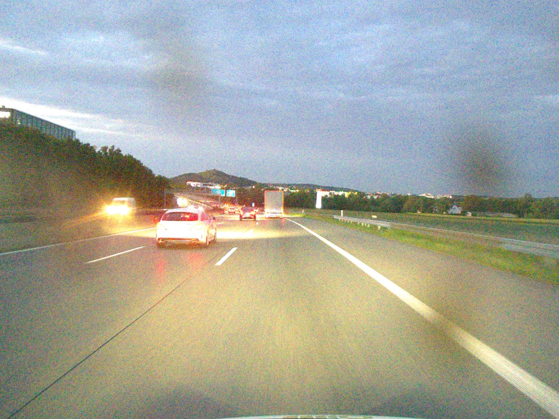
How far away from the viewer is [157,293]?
10.0 meters

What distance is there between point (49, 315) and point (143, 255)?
32.2 ft

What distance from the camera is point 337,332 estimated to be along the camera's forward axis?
688 cm

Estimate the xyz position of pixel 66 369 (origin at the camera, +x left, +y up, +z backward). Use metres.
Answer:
(1.98, -1.42, -5.31)

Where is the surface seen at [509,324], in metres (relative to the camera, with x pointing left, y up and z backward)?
(-3.07, -1.47, -7.44)

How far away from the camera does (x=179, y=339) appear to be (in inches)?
258

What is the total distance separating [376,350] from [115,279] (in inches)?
284

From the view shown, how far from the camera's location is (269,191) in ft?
256

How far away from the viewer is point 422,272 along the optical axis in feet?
44.8

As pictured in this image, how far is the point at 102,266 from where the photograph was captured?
47.4 ft

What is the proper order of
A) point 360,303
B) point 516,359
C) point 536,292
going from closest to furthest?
point 516,359 < point 360,303 < point 536,292

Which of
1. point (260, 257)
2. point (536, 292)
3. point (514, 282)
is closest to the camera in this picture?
point (536, 292)

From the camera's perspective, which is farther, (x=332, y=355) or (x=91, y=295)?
(x=91, y=295)

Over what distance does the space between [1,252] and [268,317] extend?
1385 cm

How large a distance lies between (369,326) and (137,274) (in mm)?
6773

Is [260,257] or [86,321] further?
[260,257]

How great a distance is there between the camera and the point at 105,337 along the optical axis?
21.7 ft

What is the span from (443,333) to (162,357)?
135 inches

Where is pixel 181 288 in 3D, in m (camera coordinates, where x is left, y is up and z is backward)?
(1.84, -1.40, -10.64)

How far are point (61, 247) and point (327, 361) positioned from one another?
1760cm

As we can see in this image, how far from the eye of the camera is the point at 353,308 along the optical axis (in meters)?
8.55

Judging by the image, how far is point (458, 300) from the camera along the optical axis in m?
9.44

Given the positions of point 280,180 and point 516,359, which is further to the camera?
point 280,180
